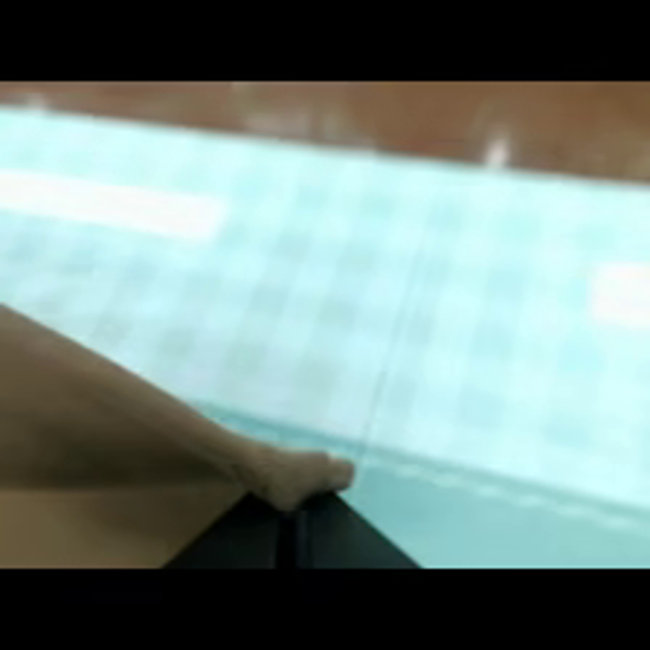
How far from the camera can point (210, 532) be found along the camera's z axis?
5.73 inches

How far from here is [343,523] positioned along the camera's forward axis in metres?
0.152

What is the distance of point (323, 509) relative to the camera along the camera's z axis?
165mm

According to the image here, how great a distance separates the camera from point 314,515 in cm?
16.0

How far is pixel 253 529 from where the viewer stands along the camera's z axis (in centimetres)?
14.9

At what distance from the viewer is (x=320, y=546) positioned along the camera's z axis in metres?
0.142
